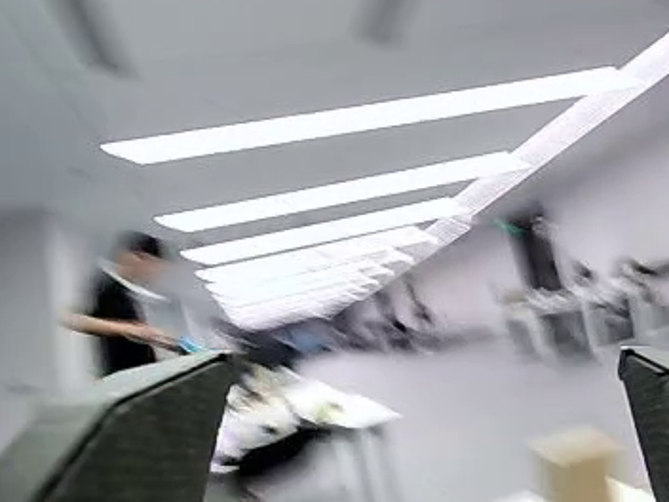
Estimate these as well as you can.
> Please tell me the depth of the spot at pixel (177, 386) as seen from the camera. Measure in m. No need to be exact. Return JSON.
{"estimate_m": 0.08}
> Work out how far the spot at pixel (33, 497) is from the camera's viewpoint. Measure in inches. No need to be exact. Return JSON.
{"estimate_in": 2}
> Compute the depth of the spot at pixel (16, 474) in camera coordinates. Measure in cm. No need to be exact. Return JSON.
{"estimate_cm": 6}
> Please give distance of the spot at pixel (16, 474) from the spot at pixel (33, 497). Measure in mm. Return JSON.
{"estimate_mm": 6}
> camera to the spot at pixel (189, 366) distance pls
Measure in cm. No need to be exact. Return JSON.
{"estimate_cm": 9}
